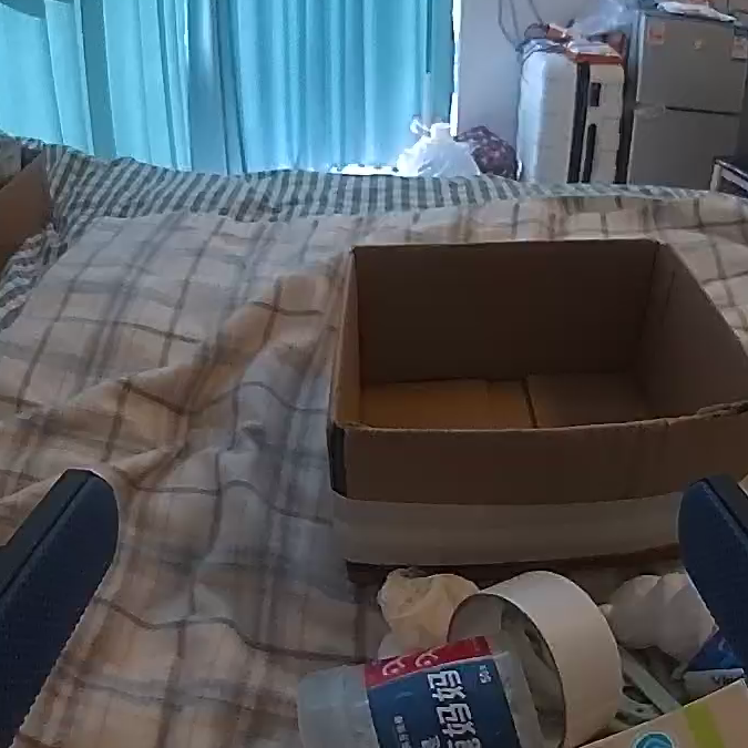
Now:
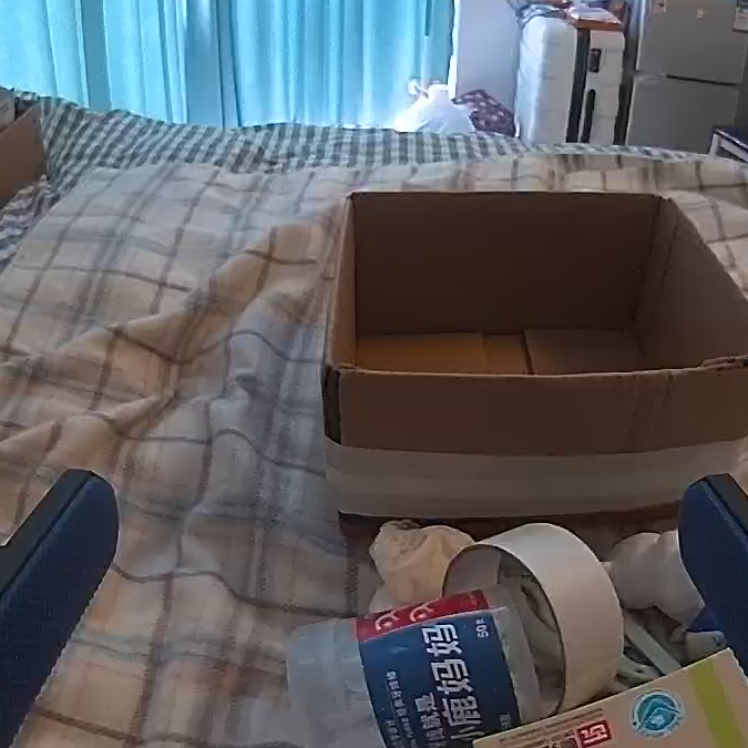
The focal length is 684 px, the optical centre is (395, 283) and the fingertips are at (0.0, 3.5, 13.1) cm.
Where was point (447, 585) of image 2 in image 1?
[451, 632]
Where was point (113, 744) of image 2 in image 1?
out of view
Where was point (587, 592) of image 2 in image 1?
[587, 637]
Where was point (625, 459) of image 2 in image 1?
[625, 504]
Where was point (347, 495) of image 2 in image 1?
[354, 545]
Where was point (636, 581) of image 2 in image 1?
[636, 622]
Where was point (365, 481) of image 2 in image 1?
[371, 531]
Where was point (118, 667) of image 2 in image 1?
[134, 712]
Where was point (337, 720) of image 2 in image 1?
out of view
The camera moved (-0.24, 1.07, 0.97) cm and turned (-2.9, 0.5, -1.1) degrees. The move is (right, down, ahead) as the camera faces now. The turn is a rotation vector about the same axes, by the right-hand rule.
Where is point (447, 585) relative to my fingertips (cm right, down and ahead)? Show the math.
In image 1: (451, 632)
Lens distortion: too large to triangulate
Depth by eye ≈ 27.7 cm
Right of the camera ≈ 2.2 cm
Down from the camera ≈ 13.2 cm
From the fingertips = (right, down, depth) − fingertips = (2.2, 13.2, 27.7) − (0.0, 3.5, 13.1) = (2.2, 9.7, 14.6) cm
Would the fingertips close on that exact spot? no
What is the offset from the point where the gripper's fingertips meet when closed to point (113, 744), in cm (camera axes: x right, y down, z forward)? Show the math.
In image 1: out of view, so can't triangulate
Depth by eye ≈ 23.1 cm
Right of the camera ≈ -12.4 cm
Down from the camera ≈ 20.2 cm
From the fingertips = (right, down, depth) − fingertips = (-12.4, 20.2, 23.1) − (0.0, 3.5, 13.1) = (-12.4, 16.7, 10.0) cm
Would the fingertips close on that exact spot? no
